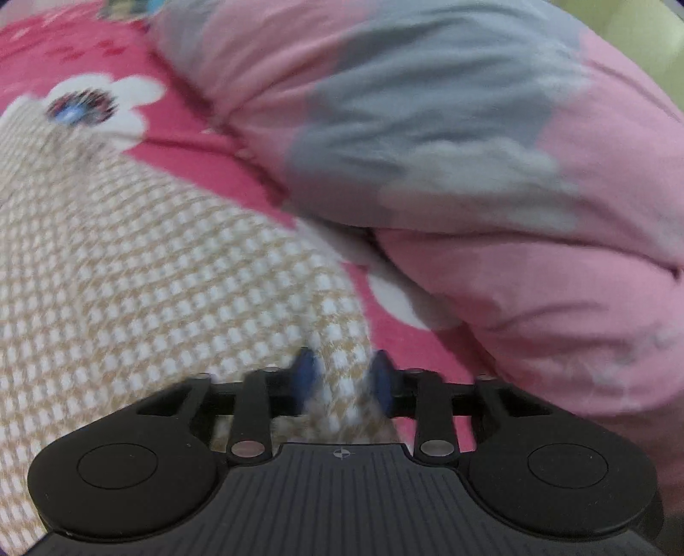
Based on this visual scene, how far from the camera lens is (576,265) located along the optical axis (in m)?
0.146

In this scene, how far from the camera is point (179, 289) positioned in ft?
0.552

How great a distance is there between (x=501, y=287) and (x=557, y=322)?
0.042 m

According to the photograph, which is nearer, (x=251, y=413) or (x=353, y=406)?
(x=251, y=413)

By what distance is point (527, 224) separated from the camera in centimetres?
15.5

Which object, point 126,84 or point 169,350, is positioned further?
point 126,84

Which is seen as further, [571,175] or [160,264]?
[160,264]

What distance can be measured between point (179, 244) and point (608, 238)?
0.252m

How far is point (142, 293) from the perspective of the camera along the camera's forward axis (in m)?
0.157

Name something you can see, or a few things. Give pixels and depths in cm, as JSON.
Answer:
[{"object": "tan-and-white checked garment", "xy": [141, 278], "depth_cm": 16.0}, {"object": "pink-grey duvet", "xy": [491, 170], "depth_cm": 14.6}]

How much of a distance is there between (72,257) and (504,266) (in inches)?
10.31

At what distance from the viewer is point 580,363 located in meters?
0.155

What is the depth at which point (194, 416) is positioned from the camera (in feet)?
0.226

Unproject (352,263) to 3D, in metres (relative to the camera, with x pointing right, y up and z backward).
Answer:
(0.006, 0.015, -0.258)

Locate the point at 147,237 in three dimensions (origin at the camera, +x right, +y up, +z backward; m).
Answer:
(-0.124, 0.028, -0.173)

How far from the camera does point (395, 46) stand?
0.145 metres

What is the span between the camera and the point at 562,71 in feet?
0.384

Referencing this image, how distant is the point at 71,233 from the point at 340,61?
20.1cm
